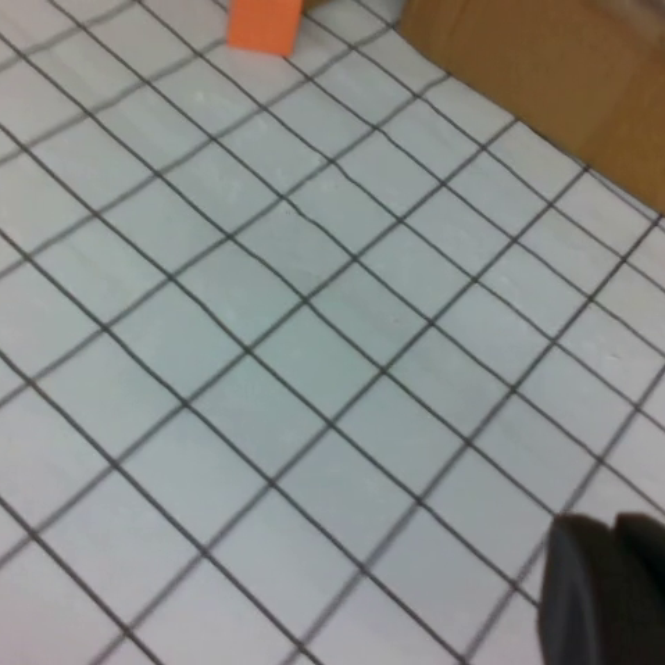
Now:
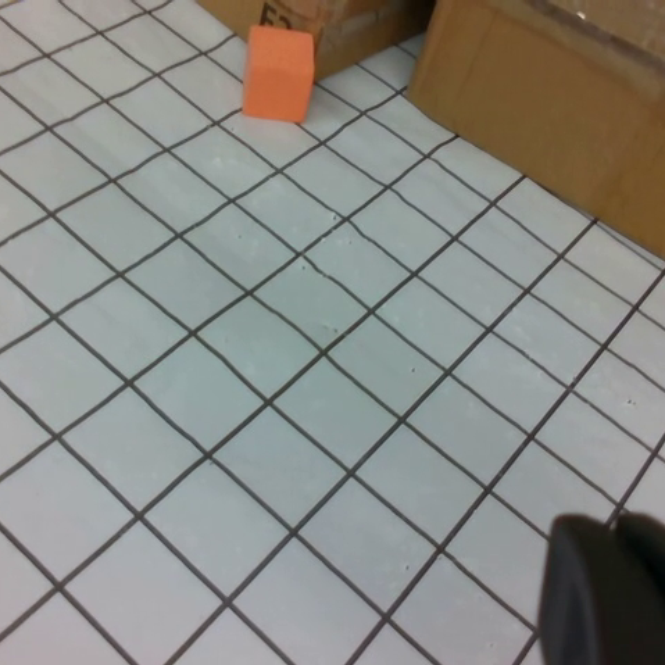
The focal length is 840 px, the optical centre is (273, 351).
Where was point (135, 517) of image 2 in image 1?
[111, 465]
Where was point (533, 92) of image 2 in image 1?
[530, 31]
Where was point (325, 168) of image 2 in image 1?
[312, 106]
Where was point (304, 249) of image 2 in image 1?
[288, 192]
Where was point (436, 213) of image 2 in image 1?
[425, 156]
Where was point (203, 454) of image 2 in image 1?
[181, 403]
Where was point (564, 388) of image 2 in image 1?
[548, 340]
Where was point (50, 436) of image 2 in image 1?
[24, 382]
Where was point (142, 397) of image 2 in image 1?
[119, 343]
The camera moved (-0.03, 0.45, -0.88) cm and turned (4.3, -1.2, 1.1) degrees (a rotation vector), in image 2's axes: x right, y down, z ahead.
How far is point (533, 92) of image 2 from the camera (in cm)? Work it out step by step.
Match in image 1: (530, 31)
Lens distortion: small
Without the rotation = (530, 31) rotated by (-4.3, 1.2, -1.1) degrees = (537, 95)
Shift in x = 537 - 533 = 4 px, too small to triangulate
Estimated depth: about 46.8 cm
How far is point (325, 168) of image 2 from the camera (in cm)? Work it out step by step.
Match in image 1: (312, 106)
Lens distortion: small
Without the rotation = (312, 106) rotated by (-4.3, 1.2, -1.1) degrees = (325, 172)
Shift in y = 172 - 168 = 4 px, too small to triangulate
Estimated depth: about 47.8 cm
